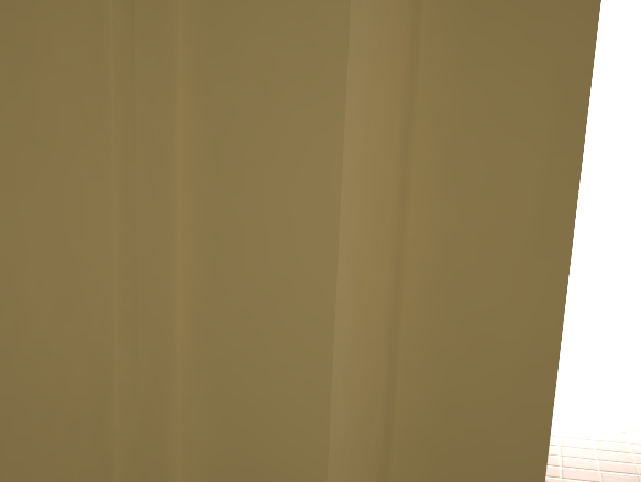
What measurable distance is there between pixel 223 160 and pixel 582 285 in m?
18.8

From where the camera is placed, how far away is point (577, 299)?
57.5 feet

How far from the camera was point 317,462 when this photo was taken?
1819 mm

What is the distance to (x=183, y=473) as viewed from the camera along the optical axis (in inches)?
74.1

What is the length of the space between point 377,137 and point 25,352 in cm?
100

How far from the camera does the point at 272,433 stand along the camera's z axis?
1834 mm

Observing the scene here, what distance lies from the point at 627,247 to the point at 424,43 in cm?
2944

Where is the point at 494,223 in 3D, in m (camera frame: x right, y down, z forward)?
(0.48, -0.04, 2.70)

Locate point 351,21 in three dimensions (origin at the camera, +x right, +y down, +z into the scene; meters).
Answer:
(0.05, -0.37, 1.76)

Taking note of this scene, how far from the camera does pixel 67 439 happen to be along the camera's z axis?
1489mm

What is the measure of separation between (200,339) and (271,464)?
11.0 inches

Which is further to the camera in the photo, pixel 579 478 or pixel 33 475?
pixel 579 478

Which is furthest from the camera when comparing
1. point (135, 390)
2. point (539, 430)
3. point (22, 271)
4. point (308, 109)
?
point (539, 430)

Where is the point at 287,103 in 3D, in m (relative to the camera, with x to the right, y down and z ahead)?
(-0.06, -0.23, 1.78)

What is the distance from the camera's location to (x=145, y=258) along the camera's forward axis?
1.68 m

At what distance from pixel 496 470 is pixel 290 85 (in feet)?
4.77

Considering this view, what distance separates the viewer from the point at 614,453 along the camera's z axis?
7867 millimetres

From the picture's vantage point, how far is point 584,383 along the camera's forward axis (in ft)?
34.6

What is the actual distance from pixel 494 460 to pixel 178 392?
1228 millimetres

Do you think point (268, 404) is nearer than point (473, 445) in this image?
Yes

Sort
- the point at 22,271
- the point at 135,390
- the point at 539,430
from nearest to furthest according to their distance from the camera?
the point at 22,271
the point at 135,390
the point at 539,430

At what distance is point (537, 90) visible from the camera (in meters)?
2.65

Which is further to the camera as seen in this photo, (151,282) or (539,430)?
(539,430)
